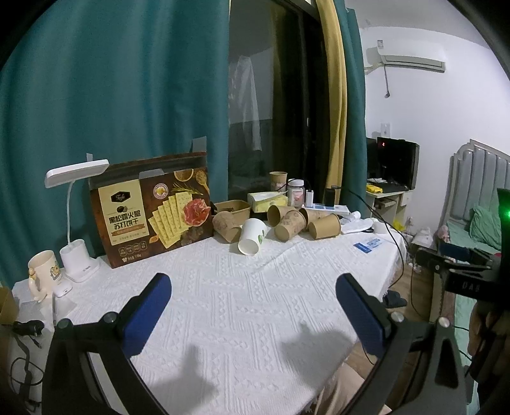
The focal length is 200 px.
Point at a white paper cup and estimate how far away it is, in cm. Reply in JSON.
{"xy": [252, 236], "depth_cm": 49.3}
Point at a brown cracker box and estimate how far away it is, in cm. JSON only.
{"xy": [153, 217], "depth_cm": 46.8}
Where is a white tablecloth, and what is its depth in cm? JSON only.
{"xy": [242, 303], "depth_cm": 34.6}
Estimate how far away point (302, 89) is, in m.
1.095
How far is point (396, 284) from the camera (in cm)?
128.7
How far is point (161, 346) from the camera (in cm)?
23.8
